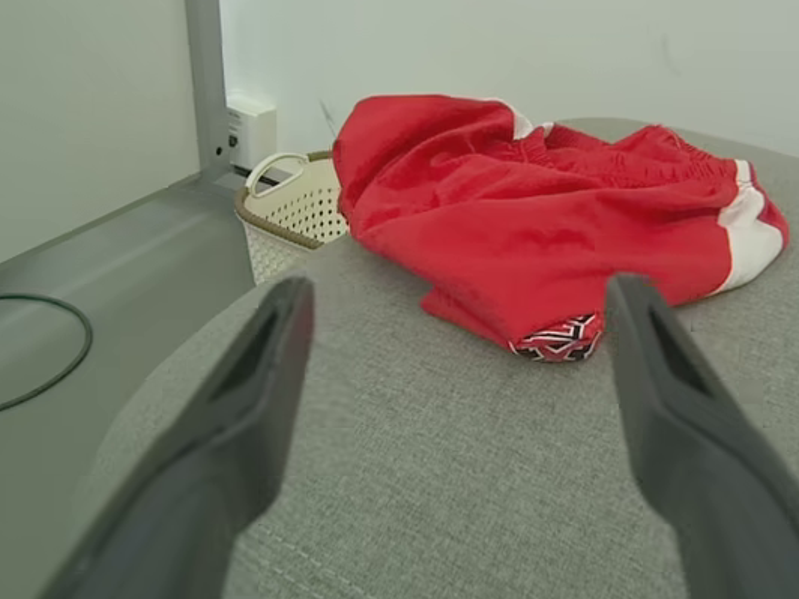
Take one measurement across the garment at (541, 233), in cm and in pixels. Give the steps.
Actual size ≈ 22.0 cm
Opposite edges: (335, 201), (766, 269)
Size in the image = √((766 − 335)² + (269 − 201)²) = 436 px
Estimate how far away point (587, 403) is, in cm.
28.5
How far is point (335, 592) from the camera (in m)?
0.230
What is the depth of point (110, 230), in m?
0.967
